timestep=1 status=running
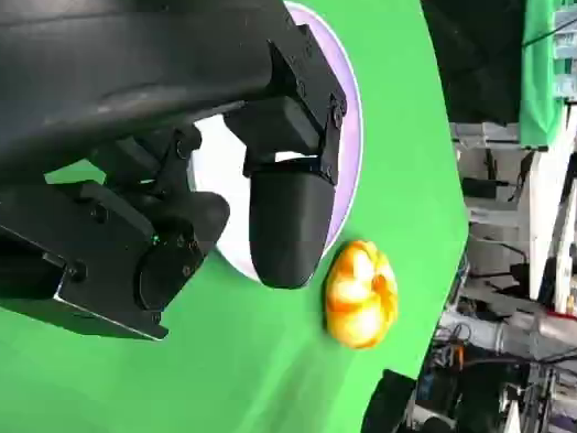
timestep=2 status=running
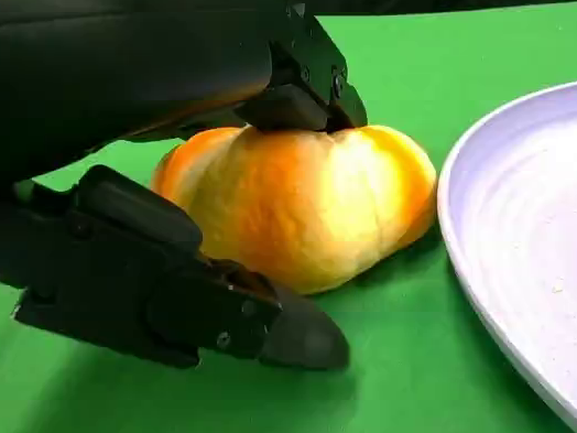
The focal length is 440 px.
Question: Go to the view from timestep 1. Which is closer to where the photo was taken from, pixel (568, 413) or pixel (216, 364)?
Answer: Pixel (216, 364)

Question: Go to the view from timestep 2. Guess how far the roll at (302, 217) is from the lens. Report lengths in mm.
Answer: 123 mm

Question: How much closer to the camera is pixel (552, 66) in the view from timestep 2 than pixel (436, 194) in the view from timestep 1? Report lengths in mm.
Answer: 381 mm

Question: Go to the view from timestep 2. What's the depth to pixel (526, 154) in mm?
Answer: 179 mm

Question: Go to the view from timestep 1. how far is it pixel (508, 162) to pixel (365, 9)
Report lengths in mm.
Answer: 3458 mm

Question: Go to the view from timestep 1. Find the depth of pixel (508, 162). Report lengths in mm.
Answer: 3444 mm

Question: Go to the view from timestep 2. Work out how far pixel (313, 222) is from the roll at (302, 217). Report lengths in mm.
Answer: 3 mm

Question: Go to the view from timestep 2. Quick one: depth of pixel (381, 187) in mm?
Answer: 134 mm

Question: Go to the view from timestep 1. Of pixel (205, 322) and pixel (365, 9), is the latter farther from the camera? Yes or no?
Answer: Yes

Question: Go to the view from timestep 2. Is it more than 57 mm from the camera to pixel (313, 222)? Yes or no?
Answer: Yes

